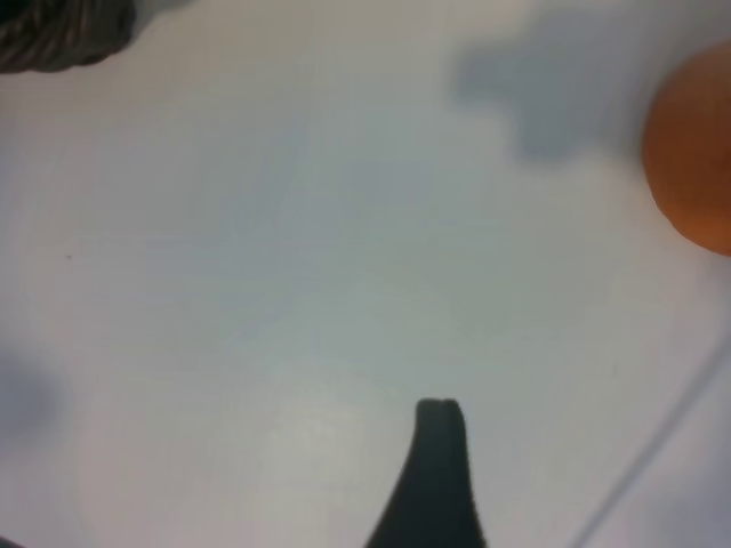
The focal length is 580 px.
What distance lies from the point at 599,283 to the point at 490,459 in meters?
0.072

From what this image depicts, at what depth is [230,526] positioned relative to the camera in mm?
212

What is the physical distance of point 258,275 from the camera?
0.698ft

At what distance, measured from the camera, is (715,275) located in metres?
0.202

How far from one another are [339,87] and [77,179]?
103 millimetres

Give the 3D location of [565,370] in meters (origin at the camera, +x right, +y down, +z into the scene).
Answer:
(0.068, 0.038, 0.205)

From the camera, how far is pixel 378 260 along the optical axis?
0.688 ft

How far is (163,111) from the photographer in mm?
216

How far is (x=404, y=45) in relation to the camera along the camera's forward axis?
210 mm

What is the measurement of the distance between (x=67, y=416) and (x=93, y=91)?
4.71 inches

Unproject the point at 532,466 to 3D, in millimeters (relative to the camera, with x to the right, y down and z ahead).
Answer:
(57, 71, 205)

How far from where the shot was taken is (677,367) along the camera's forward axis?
202 mm

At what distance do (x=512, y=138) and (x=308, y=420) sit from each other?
0.406 ft

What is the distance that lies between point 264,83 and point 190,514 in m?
0.158

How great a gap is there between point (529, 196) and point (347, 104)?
0.238 ft

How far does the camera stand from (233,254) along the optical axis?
214 millimetres

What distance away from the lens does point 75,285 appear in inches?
8.57

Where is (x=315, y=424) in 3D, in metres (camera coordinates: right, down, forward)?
(-0.019, 0.058, 0.210)
